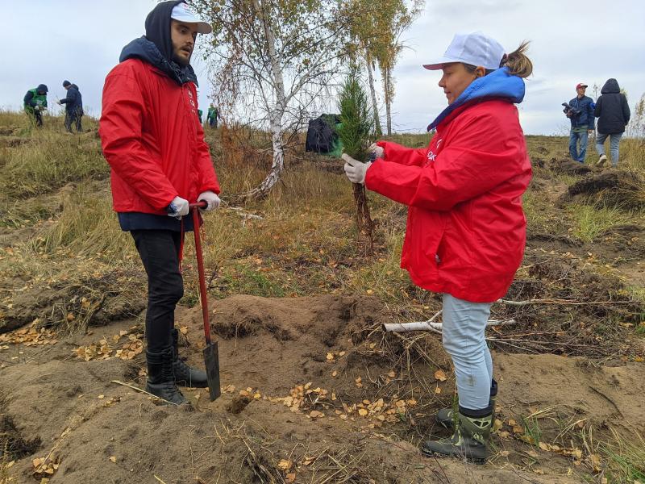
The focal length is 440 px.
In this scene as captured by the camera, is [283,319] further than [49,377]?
Yes

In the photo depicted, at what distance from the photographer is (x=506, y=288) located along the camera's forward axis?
2.05 m

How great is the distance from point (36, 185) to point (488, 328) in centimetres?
946

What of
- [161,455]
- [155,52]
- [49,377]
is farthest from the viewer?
[49,377]

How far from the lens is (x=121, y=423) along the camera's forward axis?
2.24 m

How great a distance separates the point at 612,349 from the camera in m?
3.39

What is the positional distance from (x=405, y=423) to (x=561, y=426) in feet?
2.99

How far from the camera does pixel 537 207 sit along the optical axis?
8.17 m

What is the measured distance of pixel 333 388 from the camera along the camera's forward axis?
3010 millimetres

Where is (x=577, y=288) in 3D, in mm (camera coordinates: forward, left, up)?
(4258, -2474, -450)

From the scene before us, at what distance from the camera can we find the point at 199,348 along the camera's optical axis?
3531 millimetres

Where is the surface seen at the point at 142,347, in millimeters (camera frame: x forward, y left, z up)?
(3486, 1431, -835)

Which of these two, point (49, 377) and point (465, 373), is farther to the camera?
point (49, 377)

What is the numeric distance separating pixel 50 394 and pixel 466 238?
258 cm

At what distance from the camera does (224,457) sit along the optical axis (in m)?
1.97

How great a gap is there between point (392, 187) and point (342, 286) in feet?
8.96

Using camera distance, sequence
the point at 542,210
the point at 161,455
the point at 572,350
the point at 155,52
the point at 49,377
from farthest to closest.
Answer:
the point at 542,210 → the point at 572,350 → the point at 49,377 → the point at 155,52 → the point at 161,455

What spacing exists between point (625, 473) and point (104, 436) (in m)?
2.54

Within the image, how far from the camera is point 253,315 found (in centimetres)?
365

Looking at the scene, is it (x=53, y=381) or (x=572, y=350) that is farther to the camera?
(x=572, y=350)

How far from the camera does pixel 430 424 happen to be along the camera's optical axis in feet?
8.66

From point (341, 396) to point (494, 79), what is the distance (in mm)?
2117

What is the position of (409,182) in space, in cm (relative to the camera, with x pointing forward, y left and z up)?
(198, -39, 27)
